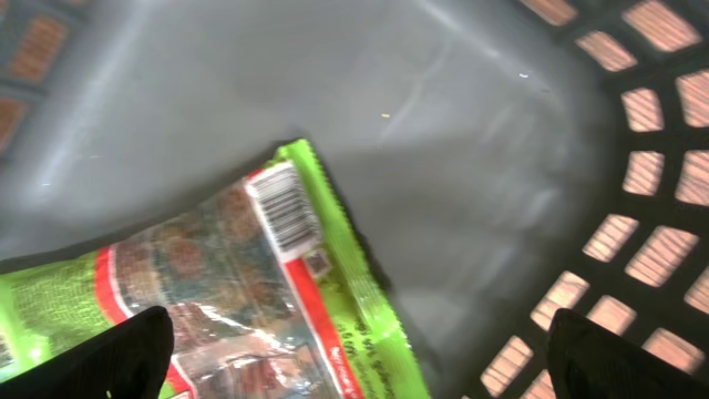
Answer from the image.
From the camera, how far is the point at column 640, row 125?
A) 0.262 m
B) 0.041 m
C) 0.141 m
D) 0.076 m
C
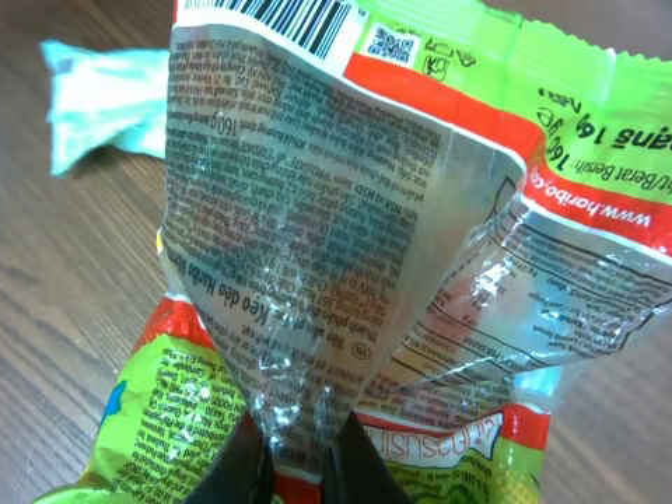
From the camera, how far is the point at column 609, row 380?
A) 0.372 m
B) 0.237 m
B
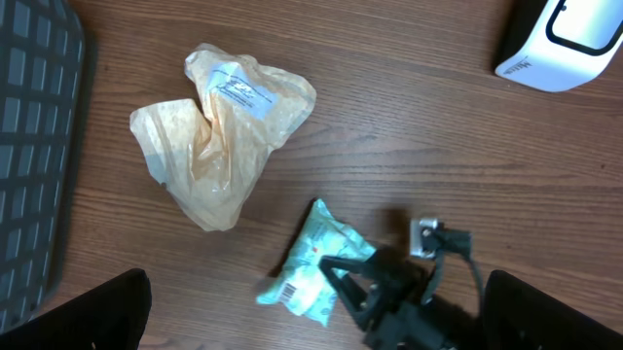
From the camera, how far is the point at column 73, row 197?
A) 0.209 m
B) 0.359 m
B
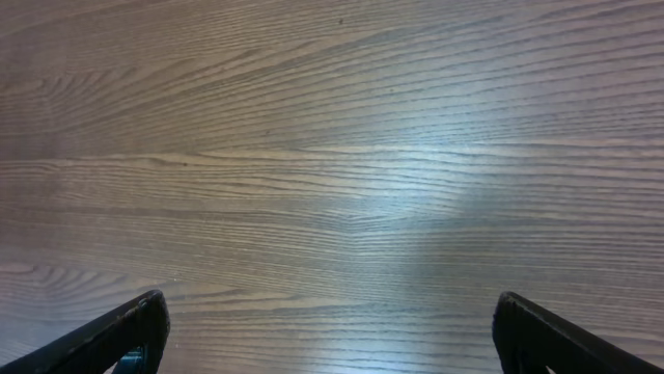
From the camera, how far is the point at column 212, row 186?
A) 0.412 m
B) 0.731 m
A
